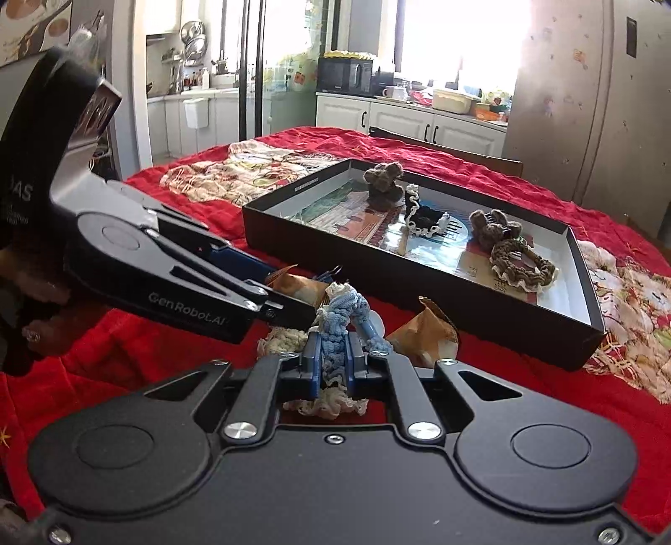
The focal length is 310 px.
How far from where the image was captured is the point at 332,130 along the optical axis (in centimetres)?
73.5

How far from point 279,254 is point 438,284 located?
0.140 metres

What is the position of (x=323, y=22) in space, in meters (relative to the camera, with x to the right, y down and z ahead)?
(-0.080, -1.892, 1.905)

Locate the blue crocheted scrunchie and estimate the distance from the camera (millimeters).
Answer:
(342, 312), 152 millimeters

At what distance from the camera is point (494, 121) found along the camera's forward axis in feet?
5.073

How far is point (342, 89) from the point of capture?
76.58 inches

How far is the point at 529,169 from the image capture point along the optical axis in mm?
1167

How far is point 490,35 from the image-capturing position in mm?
1516

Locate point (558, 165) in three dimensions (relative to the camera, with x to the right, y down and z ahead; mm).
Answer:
(992, -437, 1067)

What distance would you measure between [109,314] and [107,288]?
0.145 m

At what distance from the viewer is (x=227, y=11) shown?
2.625 m

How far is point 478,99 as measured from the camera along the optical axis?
164.7 cm

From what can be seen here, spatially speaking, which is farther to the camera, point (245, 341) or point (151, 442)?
point (245, 341)

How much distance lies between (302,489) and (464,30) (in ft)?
8.177

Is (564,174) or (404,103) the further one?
(404,103)

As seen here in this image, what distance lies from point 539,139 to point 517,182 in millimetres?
837

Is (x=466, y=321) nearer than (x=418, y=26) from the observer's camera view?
Yes

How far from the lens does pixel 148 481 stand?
36mm
